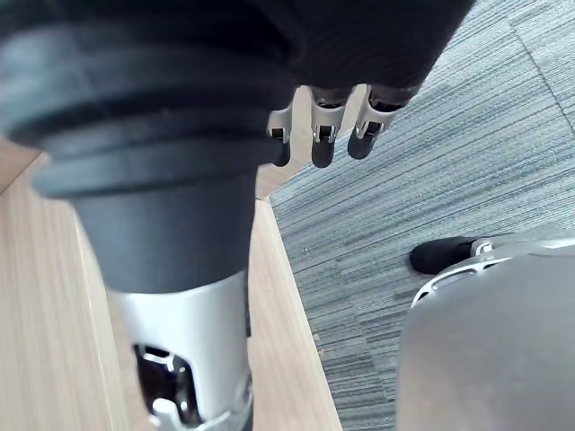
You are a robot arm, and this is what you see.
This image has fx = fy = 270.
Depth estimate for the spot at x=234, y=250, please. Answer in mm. Its depth is about 57 millimeters.
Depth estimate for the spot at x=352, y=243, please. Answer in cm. Approximately 61.2 centimeters.
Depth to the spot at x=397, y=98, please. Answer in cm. 11.1 centimeters from the camera.
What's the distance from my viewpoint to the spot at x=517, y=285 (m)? Maybe 0.127 meters.
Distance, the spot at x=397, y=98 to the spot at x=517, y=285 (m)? My estimate is 0.106 meters.
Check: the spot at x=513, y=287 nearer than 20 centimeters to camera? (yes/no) yes
